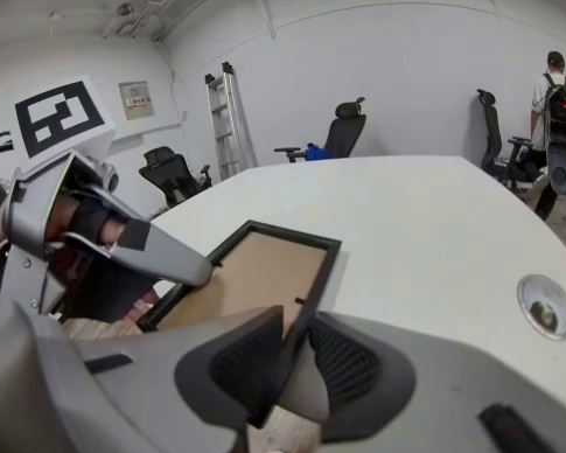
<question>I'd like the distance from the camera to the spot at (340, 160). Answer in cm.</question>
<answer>53.7 cm</answer>
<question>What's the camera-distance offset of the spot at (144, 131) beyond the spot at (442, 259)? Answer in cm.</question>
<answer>179.4 cm</answer>
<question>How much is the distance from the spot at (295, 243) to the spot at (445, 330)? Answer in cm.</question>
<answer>14.1 cm</answer>
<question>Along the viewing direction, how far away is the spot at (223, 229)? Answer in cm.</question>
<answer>29.7 cm</answer>
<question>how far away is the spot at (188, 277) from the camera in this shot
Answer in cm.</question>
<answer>11.6 cm</answer>
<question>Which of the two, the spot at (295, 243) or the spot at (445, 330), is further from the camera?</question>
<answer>the spot at (295, 243)</answer>
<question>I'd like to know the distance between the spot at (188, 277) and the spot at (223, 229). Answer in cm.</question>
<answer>18.8 cm</answer>
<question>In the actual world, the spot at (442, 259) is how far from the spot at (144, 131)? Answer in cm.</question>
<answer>306.5 cm</answer>
